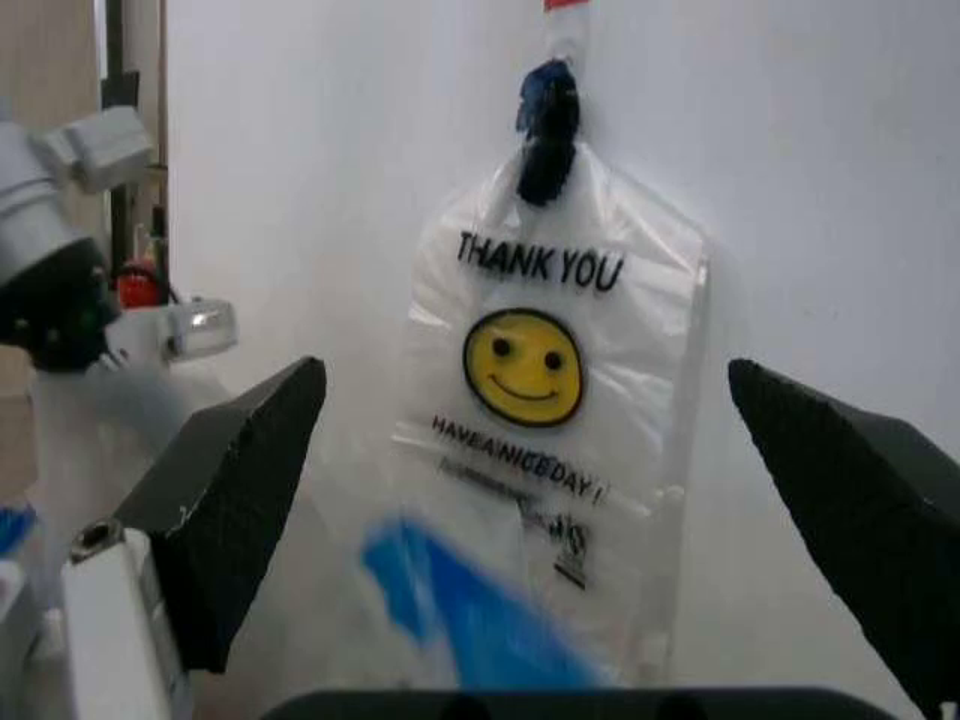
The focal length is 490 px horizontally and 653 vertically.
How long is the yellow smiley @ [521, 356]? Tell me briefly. Looks like 124 mm.
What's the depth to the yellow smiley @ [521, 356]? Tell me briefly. Maybe 494 mm.
